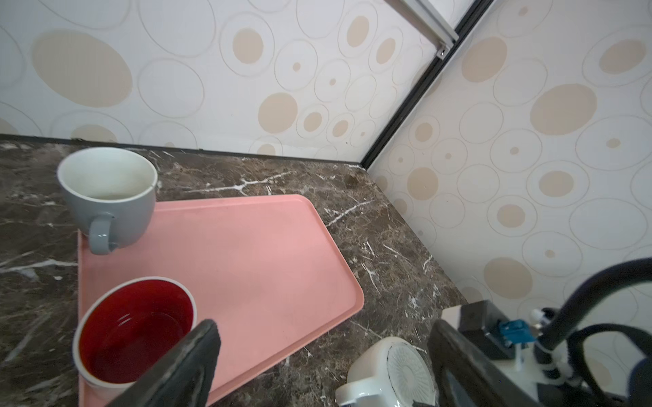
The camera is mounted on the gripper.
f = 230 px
end effector approach offset of the red-lined mug: 11 cm
L/R of the red-lined mug w.r.t. gripper: left
